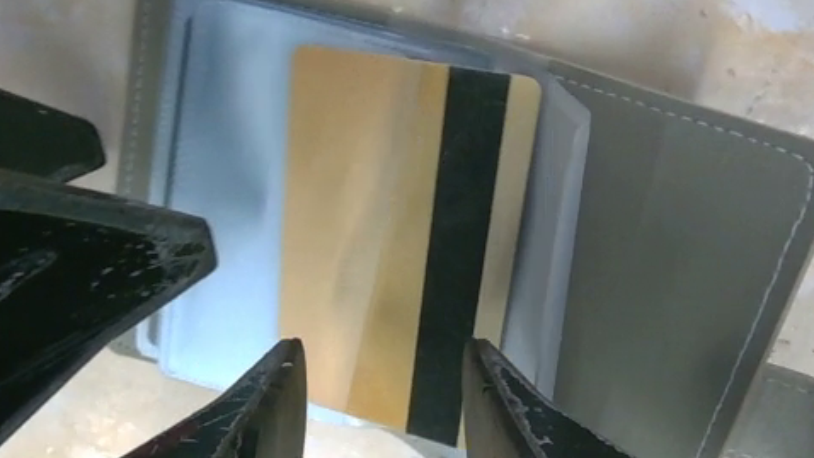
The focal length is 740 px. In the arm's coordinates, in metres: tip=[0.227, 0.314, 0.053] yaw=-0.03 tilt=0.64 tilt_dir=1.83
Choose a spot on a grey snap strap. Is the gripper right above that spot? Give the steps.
Grey snap strap: pixel (811, 436)
Where the gripper would land: (402, 320)
Gap right in the image ≈ 0.095 m
Gap up in the image ≈ -0.028 m
Image right, in the arm's axes = (cos(yaw), sin(yaw)) = (cos(-0.03), sin(-0.03)) = (1.000, -0.030)
Image up, in the arm's axes = (-sin(yaw), cos(yaw)) = (0.030, 1.000)
Move = gap right · image right + gap up · image up = 0.095 · (1.000, -0.030) + (-0.028) · (0.030, 1.000) = (0.094, -0.031) m
Target = tip + move = (0.227, 0.314) + (0.094, -0.031) = (0.321, 0.283) m
Distance to move = √(0.094² + (-0.031)²) = 0.099 m
Lined up (within 0.02 m)? 0.099 ≥ 0.02, so no
